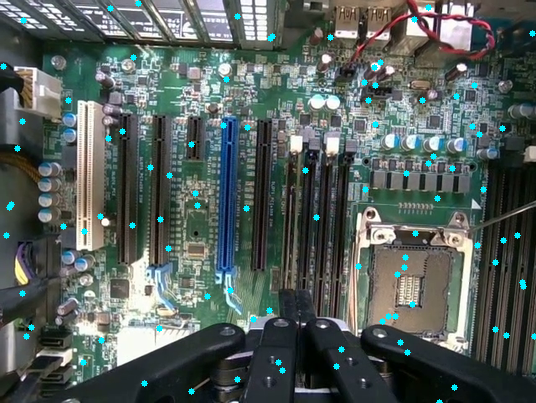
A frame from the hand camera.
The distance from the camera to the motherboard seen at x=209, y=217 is 20.3 cm.
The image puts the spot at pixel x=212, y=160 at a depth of 20.0 cm.
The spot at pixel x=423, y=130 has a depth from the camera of 20.0 cm.
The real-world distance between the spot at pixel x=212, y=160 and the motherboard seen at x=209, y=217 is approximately 3.5 cm.
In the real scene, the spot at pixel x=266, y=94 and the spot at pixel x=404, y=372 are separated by 15.9 cm, point to point.
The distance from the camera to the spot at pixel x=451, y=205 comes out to 20.4 cm.
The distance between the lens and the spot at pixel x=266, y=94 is 19.8 cm.
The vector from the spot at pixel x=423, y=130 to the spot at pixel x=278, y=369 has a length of 17.3 cm.
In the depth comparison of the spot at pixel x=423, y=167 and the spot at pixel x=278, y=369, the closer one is the spot at pixel x=278, y=369.
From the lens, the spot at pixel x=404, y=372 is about 9.6 cm away.
